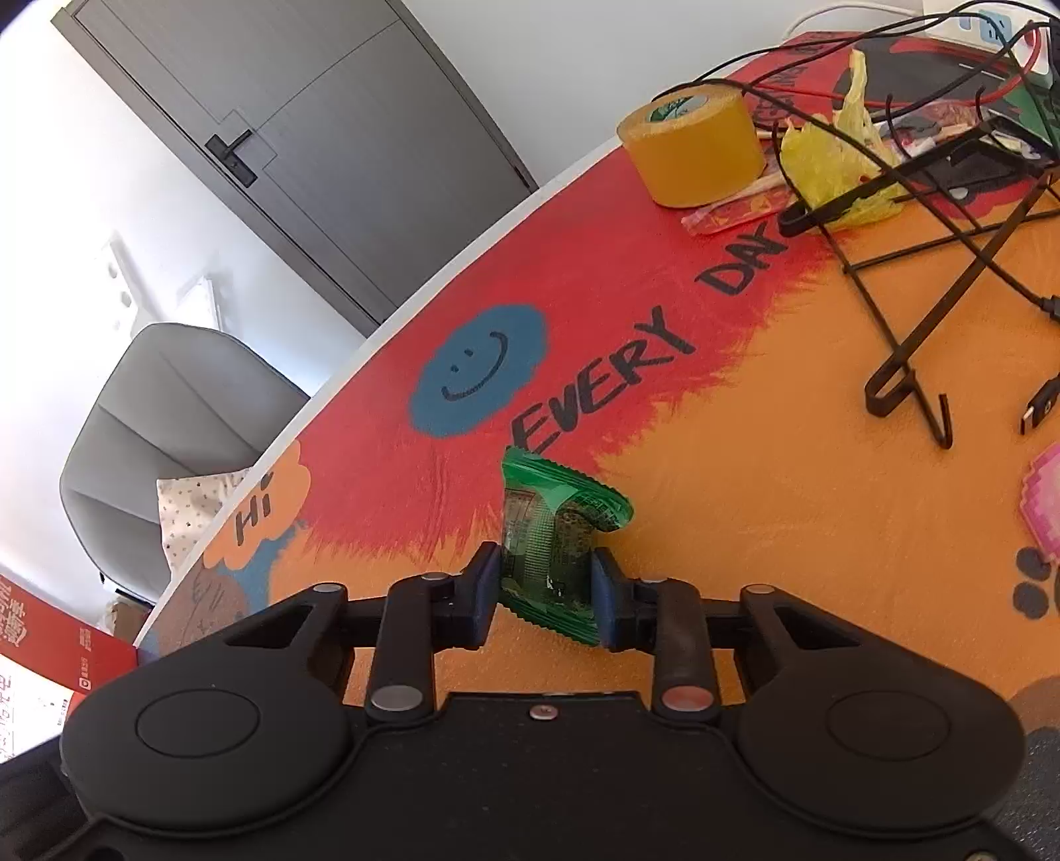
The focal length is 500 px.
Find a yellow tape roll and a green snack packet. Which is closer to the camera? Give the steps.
Yellow tape roll: at (692, 150), depth ≈ 22.7 cm
Green snack packet: at (553, 536), depth ≈ 12.8 cm
Depths: 12.8 < 22.7
Answer: green snack packet
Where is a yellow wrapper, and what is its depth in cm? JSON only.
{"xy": [828, 166], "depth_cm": 17.8}
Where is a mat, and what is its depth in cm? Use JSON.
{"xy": [761, 497], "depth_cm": 15.4}
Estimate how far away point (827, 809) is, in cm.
3.3
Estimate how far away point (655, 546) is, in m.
0.166
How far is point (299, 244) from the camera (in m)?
1.461
